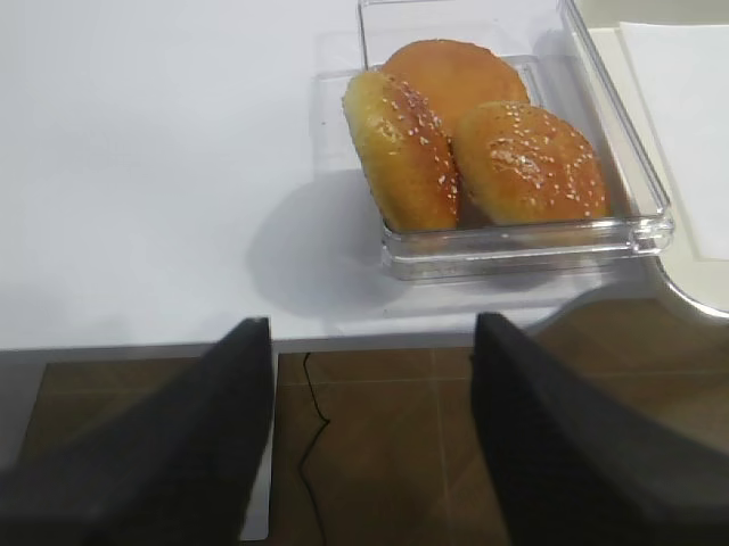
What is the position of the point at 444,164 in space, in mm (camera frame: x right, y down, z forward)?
(37, -39, 264)

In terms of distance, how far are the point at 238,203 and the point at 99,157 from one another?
0.10 metres

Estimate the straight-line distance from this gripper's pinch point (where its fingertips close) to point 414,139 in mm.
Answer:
148

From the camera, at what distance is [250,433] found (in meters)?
0.10

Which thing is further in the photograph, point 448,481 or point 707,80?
point 448,481

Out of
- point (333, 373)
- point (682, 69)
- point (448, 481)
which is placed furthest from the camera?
point (333, 373)

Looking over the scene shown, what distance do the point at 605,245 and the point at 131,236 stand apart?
251 mm

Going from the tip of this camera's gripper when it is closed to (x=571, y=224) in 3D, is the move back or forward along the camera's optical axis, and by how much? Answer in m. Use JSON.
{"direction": "forward", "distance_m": 0.131}

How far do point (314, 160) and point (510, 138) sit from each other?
0.411 ft

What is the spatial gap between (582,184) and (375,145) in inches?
4.37

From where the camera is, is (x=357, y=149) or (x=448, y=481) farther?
(x=448, y=481)

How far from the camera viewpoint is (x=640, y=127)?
0.35 m

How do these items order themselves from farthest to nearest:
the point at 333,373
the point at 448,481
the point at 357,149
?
1. the point at 333,373
2. the point at 448,481
3. the point at 357,149

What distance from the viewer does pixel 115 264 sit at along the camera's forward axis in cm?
30.9

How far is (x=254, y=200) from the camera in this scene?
0.33 metres

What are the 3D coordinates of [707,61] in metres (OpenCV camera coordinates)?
(0.234, -0.127, 0.385)

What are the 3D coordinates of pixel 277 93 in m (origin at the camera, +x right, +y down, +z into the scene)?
(-0.060, -0.104, 0.380)

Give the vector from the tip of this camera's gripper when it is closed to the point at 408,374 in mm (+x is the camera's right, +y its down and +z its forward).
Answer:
(83, 226, 987)

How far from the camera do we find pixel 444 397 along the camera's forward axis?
1082 millimetres

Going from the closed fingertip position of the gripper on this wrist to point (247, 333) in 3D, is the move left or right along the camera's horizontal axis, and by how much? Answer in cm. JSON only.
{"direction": "left", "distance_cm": 2.4}

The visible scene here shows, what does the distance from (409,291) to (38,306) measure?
0.20 m

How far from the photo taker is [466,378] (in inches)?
43.44

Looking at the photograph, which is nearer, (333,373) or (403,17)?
(403,17)

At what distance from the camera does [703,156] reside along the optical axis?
33.8cm

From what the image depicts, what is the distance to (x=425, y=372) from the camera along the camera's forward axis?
111.1 centimetres

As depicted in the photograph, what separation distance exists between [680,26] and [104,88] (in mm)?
411

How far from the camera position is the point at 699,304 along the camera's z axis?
10.31 inches
